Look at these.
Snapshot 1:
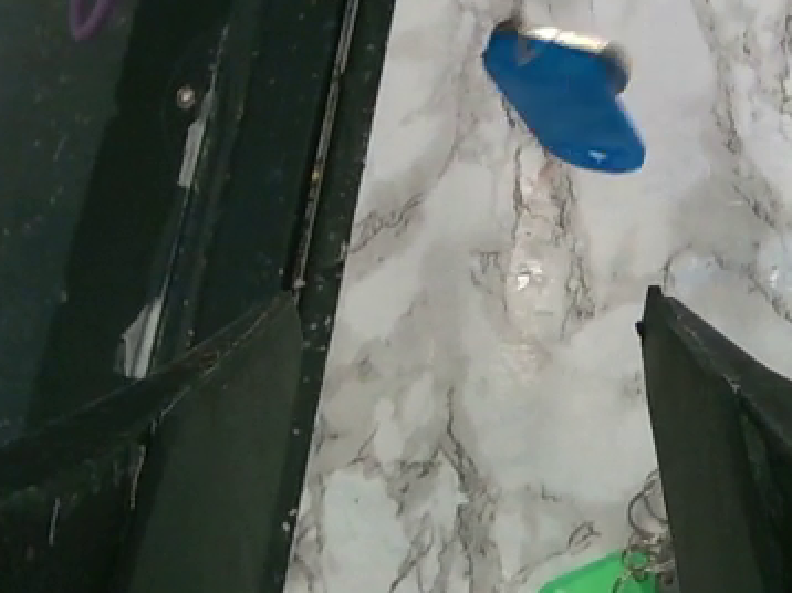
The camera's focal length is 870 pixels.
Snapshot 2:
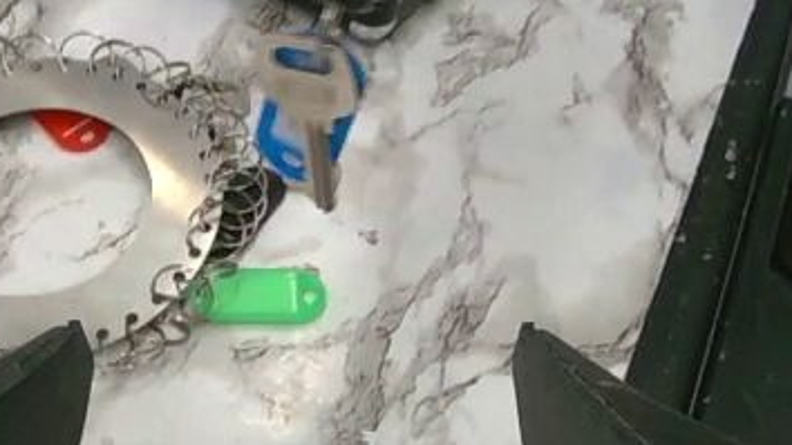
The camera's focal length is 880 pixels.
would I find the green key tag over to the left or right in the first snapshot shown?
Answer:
right
